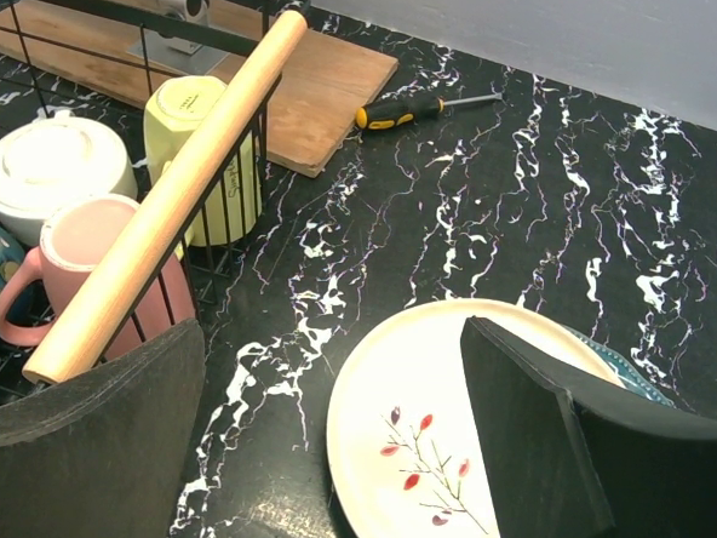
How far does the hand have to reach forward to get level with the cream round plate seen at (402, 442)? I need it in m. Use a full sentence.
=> The fingertips would draw even with the cream round plate seen at (402, 442) after a forward move of 0.044m.
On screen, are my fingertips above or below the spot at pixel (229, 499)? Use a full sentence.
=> In the 2D image, the fingertips are above the spot at pixel (229, 499).
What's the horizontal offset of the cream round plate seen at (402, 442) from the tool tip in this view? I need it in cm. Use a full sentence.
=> Seen from the wrist camera, the cream round plate seen at (402, 442) is offset from the fingertips by 4.2cm to the right.
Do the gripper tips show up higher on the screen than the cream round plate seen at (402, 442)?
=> Yes.
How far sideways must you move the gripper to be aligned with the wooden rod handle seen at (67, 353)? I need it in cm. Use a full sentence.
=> To line the gripper up with the wooden rod handle seen at (67, 353), it needs to move 8.9cm to the left.
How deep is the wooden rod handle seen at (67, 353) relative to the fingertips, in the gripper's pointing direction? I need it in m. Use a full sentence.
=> In the pointing direction, the distance still to close between the jaws and the wooden rod handle seen at (67, 353) is 0.007m.
